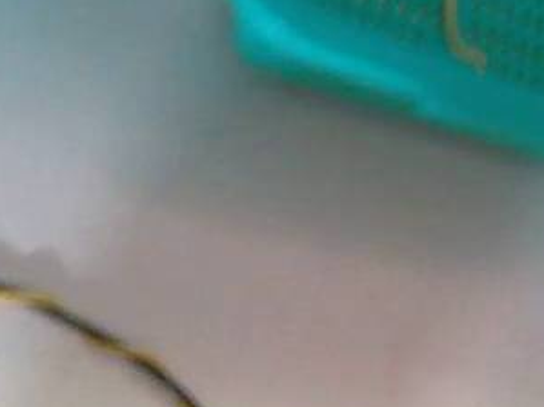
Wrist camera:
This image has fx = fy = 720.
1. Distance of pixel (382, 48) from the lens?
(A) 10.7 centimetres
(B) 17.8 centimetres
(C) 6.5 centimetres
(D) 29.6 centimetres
B
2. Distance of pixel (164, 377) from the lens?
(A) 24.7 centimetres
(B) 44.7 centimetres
A
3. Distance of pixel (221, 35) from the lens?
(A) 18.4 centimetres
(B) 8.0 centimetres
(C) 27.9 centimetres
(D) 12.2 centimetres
C
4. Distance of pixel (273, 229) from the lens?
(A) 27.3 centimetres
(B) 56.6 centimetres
A
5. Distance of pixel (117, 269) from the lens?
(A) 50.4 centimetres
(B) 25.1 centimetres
B
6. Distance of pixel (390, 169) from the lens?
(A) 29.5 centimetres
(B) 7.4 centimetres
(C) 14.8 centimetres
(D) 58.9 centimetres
A
